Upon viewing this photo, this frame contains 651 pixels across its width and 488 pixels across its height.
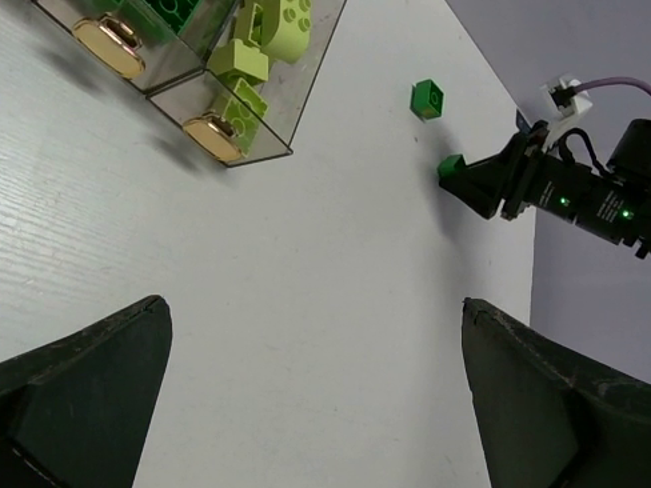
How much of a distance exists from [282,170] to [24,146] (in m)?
0.195

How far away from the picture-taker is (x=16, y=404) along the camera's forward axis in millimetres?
79

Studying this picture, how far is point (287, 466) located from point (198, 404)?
0.106 m

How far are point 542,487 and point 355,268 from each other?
16.07 inches

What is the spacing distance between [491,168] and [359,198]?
0.168 meters

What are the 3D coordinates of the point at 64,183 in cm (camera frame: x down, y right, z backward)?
(-3.4, -14.8, -29.8)

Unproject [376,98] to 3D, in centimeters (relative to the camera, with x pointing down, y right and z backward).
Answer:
(-15.1, 5.3, -54.1)

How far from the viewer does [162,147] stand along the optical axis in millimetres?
348

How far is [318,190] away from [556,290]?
0.593 meters

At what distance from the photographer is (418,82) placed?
0.610 m

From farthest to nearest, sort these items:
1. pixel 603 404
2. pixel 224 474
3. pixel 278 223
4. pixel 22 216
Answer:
pixel 278 223
pixel 224 474
pixel 22 216
pixel 603 404

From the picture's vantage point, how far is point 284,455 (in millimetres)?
412

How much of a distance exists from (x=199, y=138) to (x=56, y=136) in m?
0.082

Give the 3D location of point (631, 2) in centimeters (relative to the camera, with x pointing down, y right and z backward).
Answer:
(-29.4, 37.1, -62.7)

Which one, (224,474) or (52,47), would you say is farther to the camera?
(224,474)

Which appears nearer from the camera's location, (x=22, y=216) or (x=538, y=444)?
(x=538, y=444)

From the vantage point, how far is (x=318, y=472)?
0.439 m

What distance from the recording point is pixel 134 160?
0.332 meters

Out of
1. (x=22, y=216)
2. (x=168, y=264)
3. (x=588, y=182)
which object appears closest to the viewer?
(x=22, y=216)

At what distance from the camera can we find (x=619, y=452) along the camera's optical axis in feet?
0.213

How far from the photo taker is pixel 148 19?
10.83 inches

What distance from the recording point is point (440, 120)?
0.645 m

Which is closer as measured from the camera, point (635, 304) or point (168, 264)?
point (168, 264)
